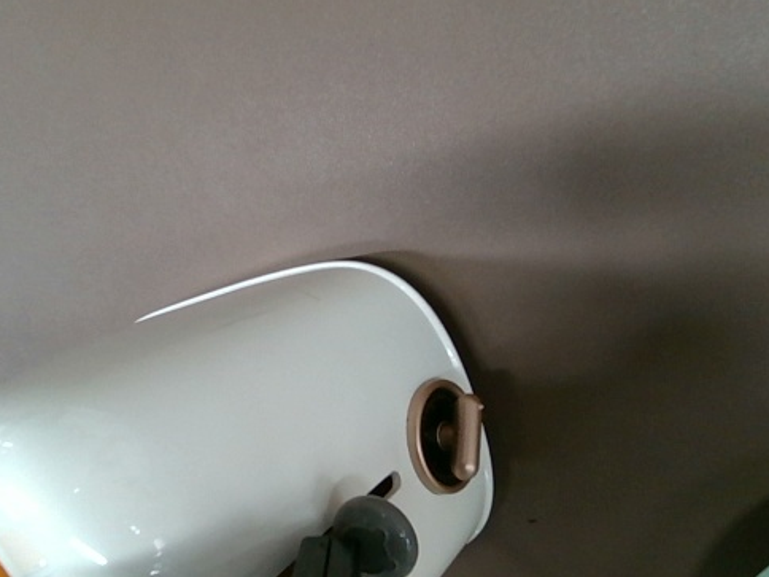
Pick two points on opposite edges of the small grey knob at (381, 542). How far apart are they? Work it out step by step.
Real size: about 2.3 cm
Endpoints: (351, 499), (405, 576)
Size in pixels = sqrt((405 - 351)^2 + (576 - 499)^2) = 94 px
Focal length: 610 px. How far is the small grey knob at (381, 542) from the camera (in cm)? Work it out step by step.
Distance = focal length * real size / size in pixels = 610 * 2.3 / 94 = 14.9 cm
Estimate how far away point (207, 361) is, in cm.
17.2
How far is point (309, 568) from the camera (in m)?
0.136
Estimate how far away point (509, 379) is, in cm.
24.1
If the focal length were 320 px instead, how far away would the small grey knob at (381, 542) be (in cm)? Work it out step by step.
Distance = focal length * real size / size in pixels = 320 * 2.3 / 94 = 7.8 cm
